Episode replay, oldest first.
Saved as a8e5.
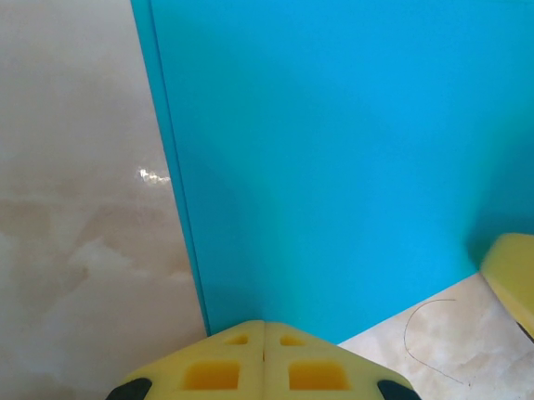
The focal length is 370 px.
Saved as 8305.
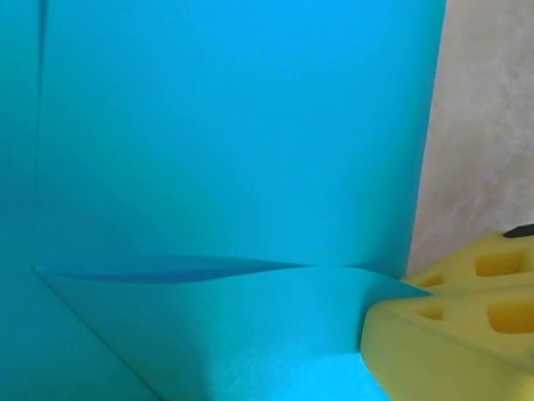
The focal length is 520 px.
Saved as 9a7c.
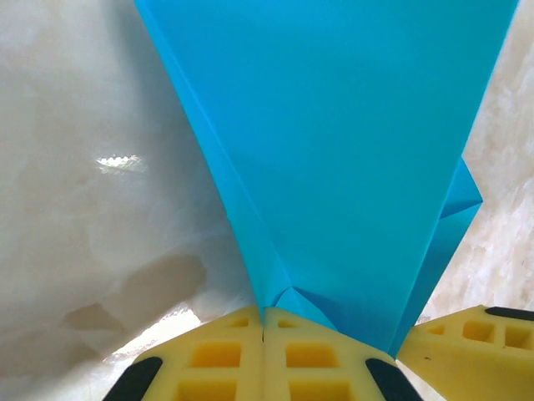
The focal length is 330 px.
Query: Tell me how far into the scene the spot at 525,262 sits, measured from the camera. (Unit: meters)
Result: 0.280
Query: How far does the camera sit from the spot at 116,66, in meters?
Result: 0.082
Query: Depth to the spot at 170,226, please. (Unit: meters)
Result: 0.096
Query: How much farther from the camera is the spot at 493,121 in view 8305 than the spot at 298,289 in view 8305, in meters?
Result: 0.045
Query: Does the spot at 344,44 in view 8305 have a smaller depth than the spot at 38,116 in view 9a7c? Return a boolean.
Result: False
